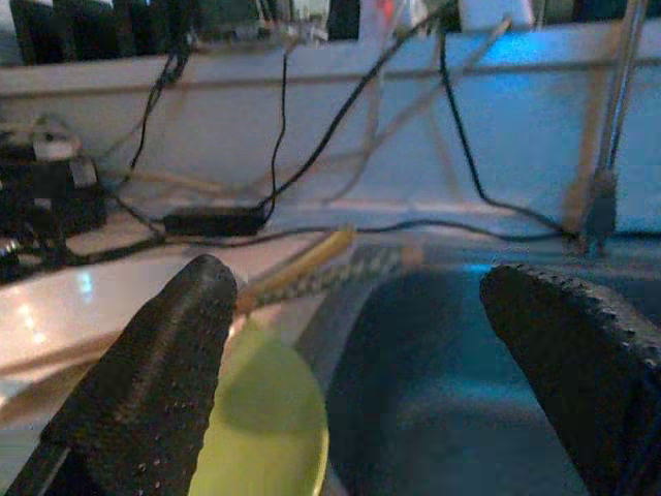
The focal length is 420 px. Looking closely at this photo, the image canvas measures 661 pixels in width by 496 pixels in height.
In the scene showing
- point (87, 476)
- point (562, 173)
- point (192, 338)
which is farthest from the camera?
point (562, 173)

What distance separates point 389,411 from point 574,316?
0.388m

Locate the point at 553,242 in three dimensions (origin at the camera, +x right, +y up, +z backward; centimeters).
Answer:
(25.5, 0.5, -48.0)

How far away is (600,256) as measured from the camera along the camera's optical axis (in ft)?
1.459

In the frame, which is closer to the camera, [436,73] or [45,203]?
[436,73]

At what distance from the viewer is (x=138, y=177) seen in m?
0.625

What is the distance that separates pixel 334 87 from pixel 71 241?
40.5 centimetres

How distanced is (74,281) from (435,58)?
0.405 m

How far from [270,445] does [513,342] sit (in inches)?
5.38

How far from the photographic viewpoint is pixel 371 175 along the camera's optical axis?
0.540 metres

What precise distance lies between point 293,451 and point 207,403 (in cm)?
11.6

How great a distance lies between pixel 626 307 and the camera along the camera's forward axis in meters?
0.070

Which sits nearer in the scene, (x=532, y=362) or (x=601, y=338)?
(x=601, y=338)

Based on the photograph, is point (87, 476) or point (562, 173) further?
point (562, 173)

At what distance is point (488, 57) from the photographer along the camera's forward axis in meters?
0.441

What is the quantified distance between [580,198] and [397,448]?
34.3cm

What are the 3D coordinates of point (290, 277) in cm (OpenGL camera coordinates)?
(-1.9, -1.4, -19.5)

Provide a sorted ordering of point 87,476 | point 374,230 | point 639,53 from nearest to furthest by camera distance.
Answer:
1. point 87,476
2. point 639,53
3. point 374,230

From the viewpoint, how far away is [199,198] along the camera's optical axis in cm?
61.0

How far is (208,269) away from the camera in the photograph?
3.65 inches

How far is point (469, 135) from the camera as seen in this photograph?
484 millimetres

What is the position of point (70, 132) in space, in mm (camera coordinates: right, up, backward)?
(-404, 176, -642)

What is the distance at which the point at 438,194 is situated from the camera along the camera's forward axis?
1.733ft
